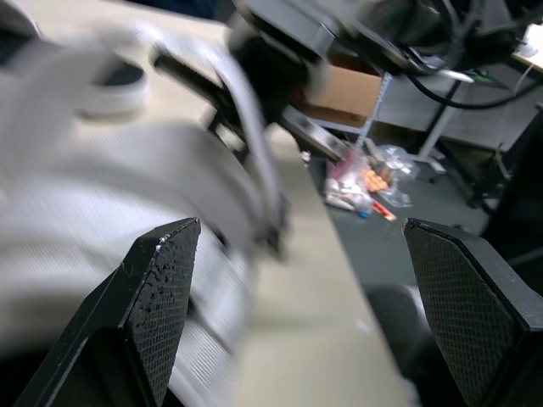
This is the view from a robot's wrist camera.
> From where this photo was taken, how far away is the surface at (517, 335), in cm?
Approximately 5.6 cm.
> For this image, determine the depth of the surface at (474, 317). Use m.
Approximately 0.068 m.
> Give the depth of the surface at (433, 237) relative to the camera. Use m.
Approximately 0.085 m.
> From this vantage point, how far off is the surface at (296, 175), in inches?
Approximately 11.7 in.
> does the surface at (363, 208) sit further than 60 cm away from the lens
Yes.
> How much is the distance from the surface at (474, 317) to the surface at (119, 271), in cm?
Approximately 7.4 cm.
